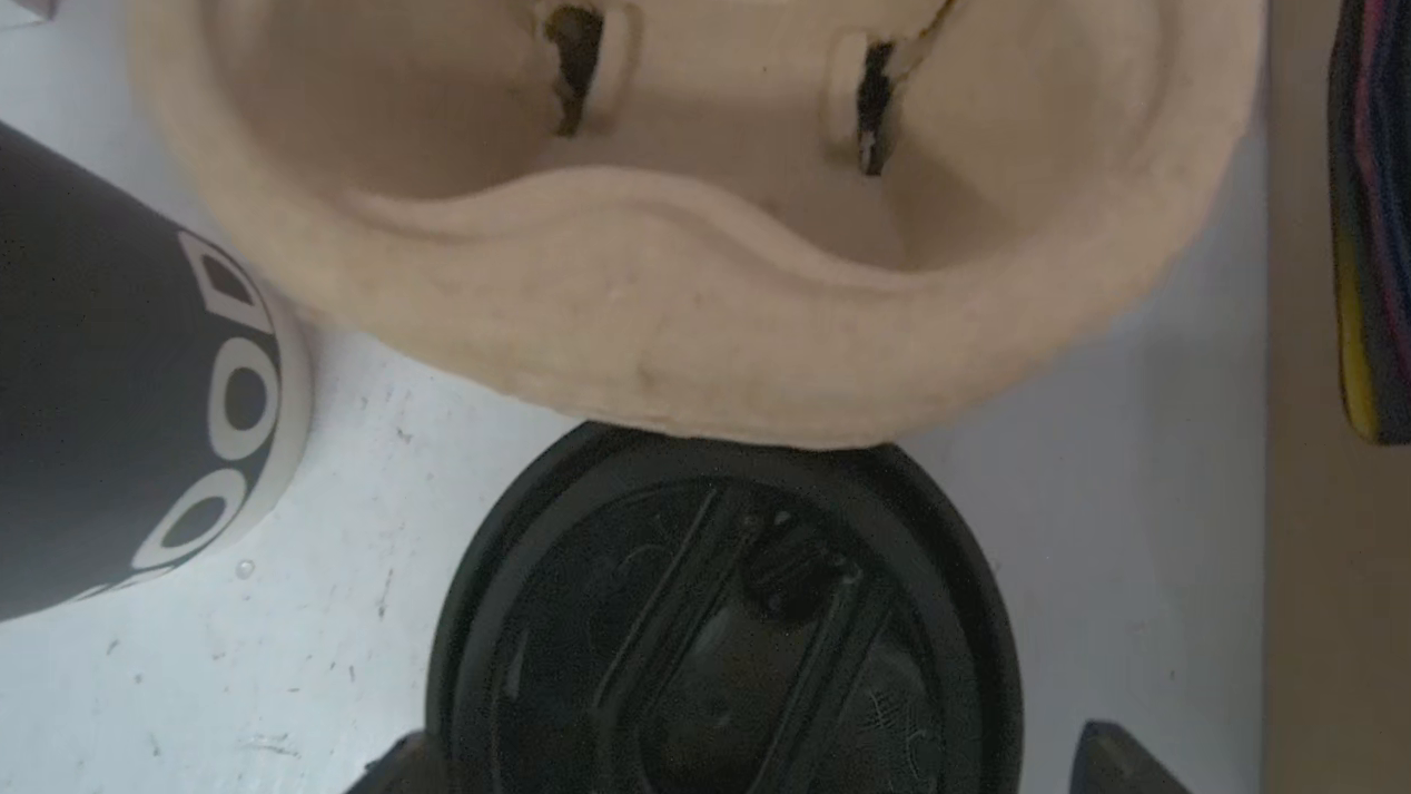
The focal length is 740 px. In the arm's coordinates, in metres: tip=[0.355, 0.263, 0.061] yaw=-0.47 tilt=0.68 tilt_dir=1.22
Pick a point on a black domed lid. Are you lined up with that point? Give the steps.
Black domed lid: pixel (731, 698)
Where the gripper would land if lowered straight down: (725, 744)
Gap right in the image ≈ 0.000 m
Gap up in the image ≈ 0.006 m
Image right, in the arm's axes = (cos(yaw), sin(yaw)) = (cos(-0.47), sin(-0.47)) = (0.892, -0.453)
Image up, in the arm's axes = (-sin(yaw), cos(yaw)) = (0.453, 0.892)
Move = gap right × image right + gap up × image up = 0.000 × (0.892, -0.453) + 0.006 × (0.453, 0.892) = (0.003, 0.005) m
New position = tip + move = (0.355, 0.263) + (0.003, 0.005) = (0.358, 0.268) m
Length of the move = √(0.003² + 0.005²) = 0.006 m
Lined up (within 0.02 m)? 0.006 < 0.02, so yes
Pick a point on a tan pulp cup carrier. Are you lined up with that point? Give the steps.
Tan pulp cup carrier: pixel (692, 2)
Where the gripper would land if lowered straight down: (725, 744)
Gap right in the image ≈ -0.004 m
Gap up in the image ≈ 0.105 m
Image right, in the arm's axes = (cos(yaw), sin(yaw)) = (cos(-0.47), sin(-0.47)) = (0.892, -0.453)
Image up, in the arm's axes = (-sin(yaw), cos(yaw)) = (0.453, 0.892)
Move = gap right × image right + gap up × image up = -0.004 × (0.892, -0.453) + 0.105 × (0.453, 0.892) = (0.044, 0.095) m
New position = tip + move = (0.355, 0.263) + (0.044, 0.095) = (0.399, 0.358) m
Length of the move = √(0.044² + 0.095²) = 0.105 m
Lined up (within 0.02 m)? 0.105 ≥ 0.02, so no
